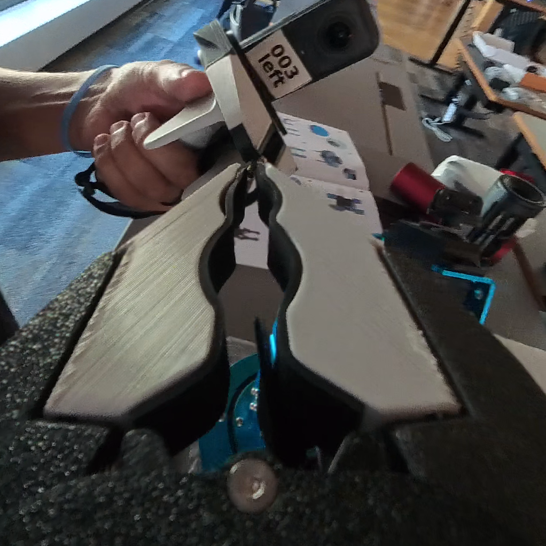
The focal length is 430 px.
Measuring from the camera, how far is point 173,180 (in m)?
0.24

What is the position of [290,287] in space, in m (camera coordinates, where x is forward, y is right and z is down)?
(0.103, 0.004, 0.002)

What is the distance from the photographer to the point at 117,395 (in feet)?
0.22

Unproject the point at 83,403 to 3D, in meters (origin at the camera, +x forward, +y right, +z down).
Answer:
(0.067, -0.029, 0.019)

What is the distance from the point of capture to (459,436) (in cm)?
6.6

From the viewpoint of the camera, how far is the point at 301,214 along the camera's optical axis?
10.6 cm

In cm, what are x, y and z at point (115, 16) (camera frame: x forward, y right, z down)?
(312.3, -127.7, -207.1)

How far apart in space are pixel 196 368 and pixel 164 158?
18.2cm

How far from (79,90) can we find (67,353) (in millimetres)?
277

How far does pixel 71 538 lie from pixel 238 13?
175.6cm

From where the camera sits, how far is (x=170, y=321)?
0.260 ft

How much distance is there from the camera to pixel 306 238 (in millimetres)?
98

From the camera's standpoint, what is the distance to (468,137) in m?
3.76

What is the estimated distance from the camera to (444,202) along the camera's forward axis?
597mm

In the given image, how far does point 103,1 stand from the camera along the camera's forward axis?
285.2cm
